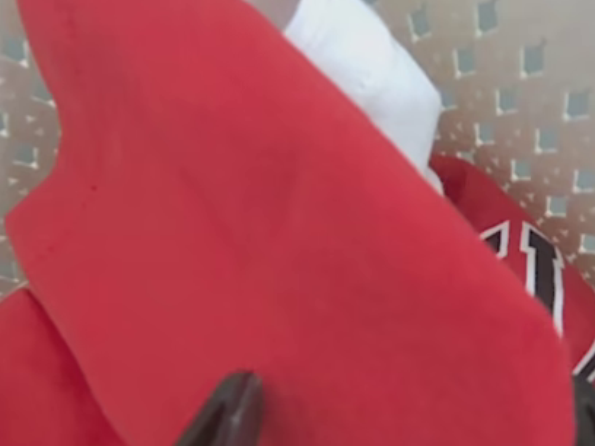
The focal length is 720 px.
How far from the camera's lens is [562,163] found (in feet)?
0.58

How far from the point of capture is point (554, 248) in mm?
187

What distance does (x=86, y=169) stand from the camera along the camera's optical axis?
0.545ft

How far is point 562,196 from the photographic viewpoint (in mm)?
182

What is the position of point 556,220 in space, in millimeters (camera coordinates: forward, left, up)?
(187, -69, 1)

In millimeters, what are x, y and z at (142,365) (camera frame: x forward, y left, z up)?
(144, 31, -28)

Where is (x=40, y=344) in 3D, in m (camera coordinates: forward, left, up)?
(0.169, 0.058, -0.028)

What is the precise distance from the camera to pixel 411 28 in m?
0.18

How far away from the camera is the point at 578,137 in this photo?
16.9cm

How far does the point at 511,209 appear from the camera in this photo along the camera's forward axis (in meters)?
0.19

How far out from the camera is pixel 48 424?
0.16 m

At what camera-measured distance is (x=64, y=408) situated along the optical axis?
0.16m
